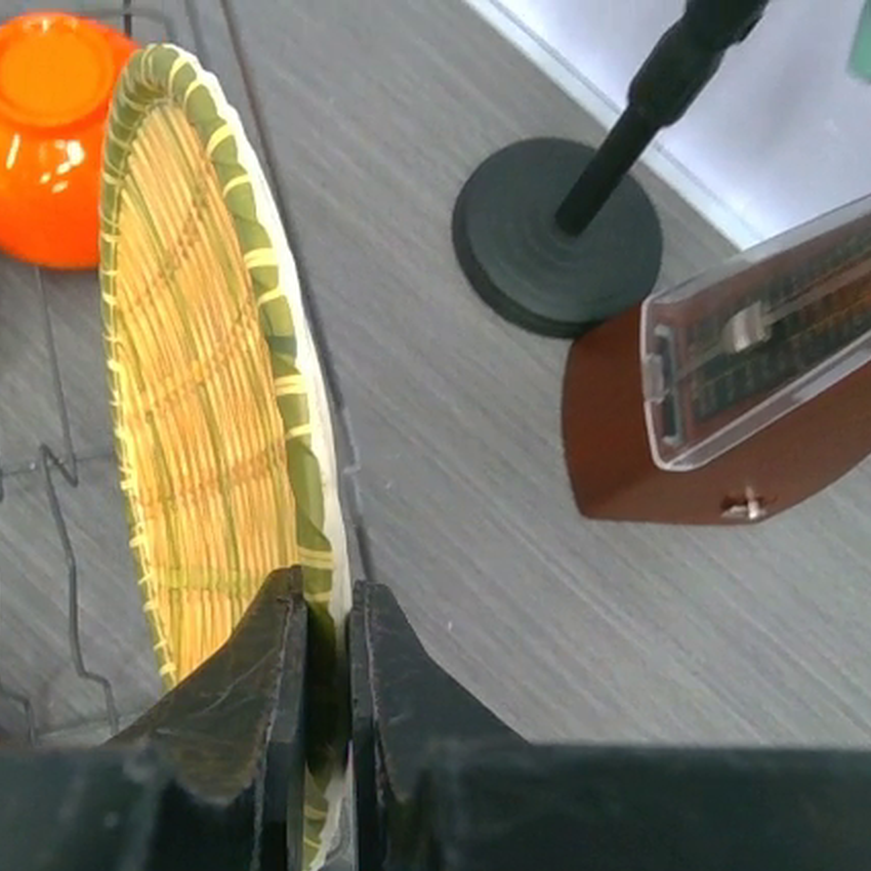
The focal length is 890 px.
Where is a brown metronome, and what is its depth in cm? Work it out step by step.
Location: (742, 384)
Endpoints: (761, 244), (865, 456)
Apparent size = √((865 − 761)² + (456 − 244)²) = 236 px
Real size ≈ 9.4 cm
Depth = focal length × real size / apparent size = 890 × 9.4 / 236 = 35.4 cm
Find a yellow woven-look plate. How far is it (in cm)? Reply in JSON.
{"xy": [224, 439], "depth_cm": 19.9}
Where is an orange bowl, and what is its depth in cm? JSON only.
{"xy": [31, 80], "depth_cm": 34.7}
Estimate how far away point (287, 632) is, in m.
0.113
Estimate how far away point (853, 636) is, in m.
0.431
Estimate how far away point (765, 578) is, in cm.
43.1
